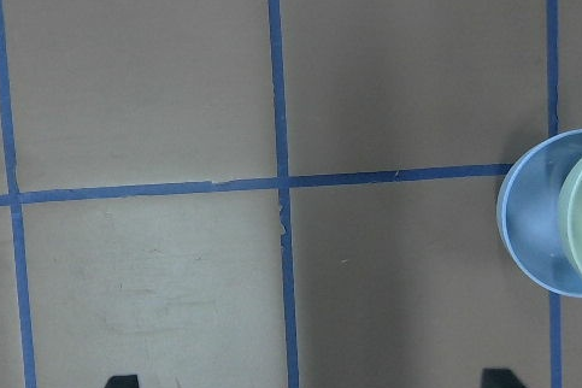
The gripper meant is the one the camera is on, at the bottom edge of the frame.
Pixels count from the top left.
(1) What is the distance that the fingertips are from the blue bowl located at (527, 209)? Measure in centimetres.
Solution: 39.7 cm
